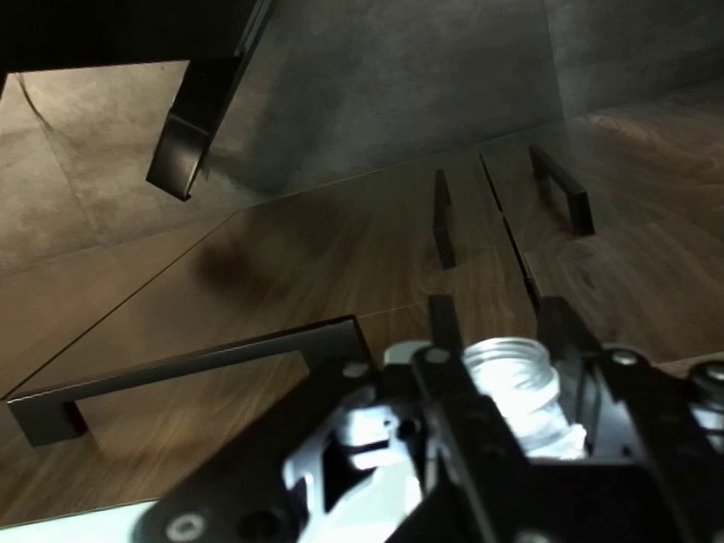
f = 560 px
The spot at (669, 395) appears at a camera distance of 103 millimetres.
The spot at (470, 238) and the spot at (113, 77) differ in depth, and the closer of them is the spot at (470, 238).
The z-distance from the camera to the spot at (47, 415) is 344 millimetres.
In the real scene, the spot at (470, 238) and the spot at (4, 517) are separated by 357 millimetres, point to point.
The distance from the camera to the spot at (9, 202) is 1154 millimetres.
